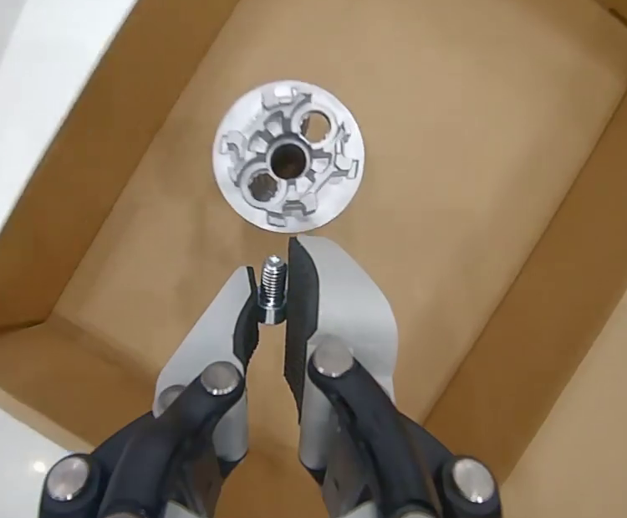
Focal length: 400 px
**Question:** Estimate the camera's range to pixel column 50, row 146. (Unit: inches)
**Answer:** Depth: 5.3 inches.

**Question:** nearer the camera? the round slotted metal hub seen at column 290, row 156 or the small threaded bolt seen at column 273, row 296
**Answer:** I'd say the small threaded bolt.

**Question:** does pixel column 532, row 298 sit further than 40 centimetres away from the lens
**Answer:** No

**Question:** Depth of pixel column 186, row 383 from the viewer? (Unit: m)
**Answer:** Estimated at 0.084 metres.

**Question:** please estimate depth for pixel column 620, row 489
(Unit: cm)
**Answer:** 15.5 centimetres or so.

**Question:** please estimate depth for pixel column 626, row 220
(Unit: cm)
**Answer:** Looks like 17.0 centimetres.

